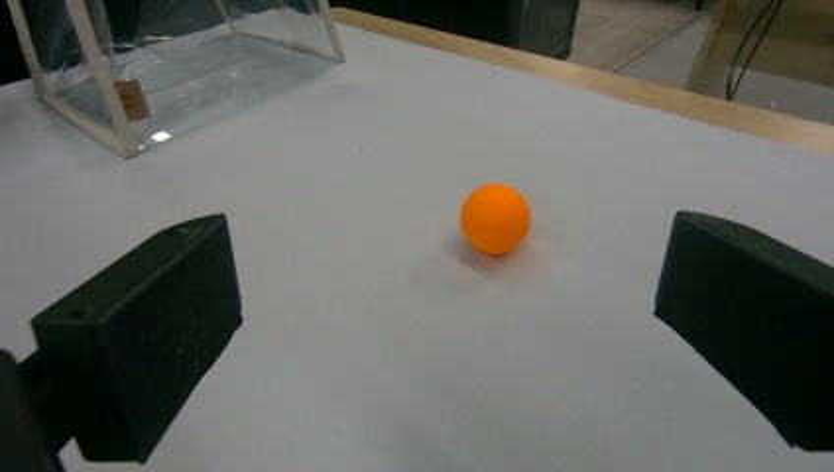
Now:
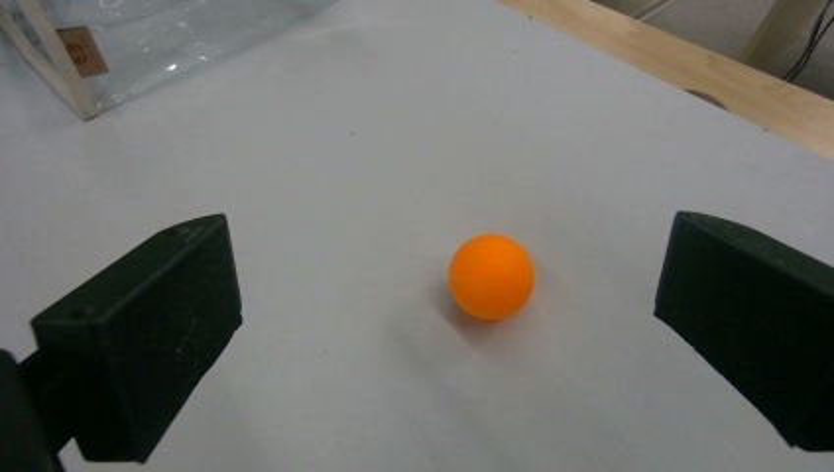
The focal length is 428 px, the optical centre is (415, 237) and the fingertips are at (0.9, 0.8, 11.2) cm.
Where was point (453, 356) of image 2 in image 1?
[468, 288]
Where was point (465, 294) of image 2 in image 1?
[476, 228]
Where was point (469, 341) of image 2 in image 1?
[482, 274]
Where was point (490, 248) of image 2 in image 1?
[492, 191]
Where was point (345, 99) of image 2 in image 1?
[350, 127]
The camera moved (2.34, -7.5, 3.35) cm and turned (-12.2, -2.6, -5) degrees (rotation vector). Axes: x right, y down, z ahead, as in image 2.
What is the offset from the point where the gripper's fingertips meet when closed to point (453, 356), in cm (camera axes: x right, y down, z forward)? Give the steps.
Match in image 1: (468, 288)
Lens distortion: small
With the camera's turn undone = (468, 288) rotated by (12.2, 2.6, 5) degrees = (487, 202)
Parallax in y = 202 - 356 = -154 px
Pixels from centre = 202 - 237 = -35 px
Depth = (focal length * move down - pixels from centre * move ahead) / parallax = (428 * (-7.5) - (-35) * 3.35) / (-154) = (-3210 - (-117.25)) / (-154) = -3092.75 / (-154) = 20.1 cm
Right of the camera = (x - centre x) * depth / focal length = (453 - 415) * 20.1 / 428 = 1.8 cm
Down from the camera = (y - centre y) * depth / focal length = (356 - 237) * 20.1 / 428 = 5.6 cm
Offset = (right, down, depth) - fingertips = (1.8, 5.6, 20.1) - (0.9, 0.8, 11.2) = (0.9, 4.8, 8.9) cm
Between the fingers? no
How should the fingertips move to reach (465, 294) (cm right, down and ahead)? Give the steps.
Match in image 1: (476, 228)
Lens distortion: small
With the camera's turn undone = (476, 228) rotated by (12.2, 2.6, 5) degrees = (503, 141)
Parallax in y = 141 - 294 = -153 px
Pixels from centre = 141 - 237 = -96 px
Depth = (focal length * move down - pixels from centre * move ahead) / parallax = (428 * (-7.5) - (-96) * 3.35) / (-153) = (-3210 - (-321.6)) / (-153) = -2888.4 / (-153) = 18.9 cm
Right of the camera = (x - centre x) * depth / focal length = (465 - 415) * 18.9 / 428 = 2.2 cm
Down from the camera = (y - centre y) * depth / focal length = (294 - 237) * 18.9 / 428 = 2.5 cm
Offset = (right, down, depth) - fingertips = (2.2, 2.5, 18.9) - (0.9, 0.8, 11.2) = (1.3, 1.7, 7.7) cm
Between the fingers? no
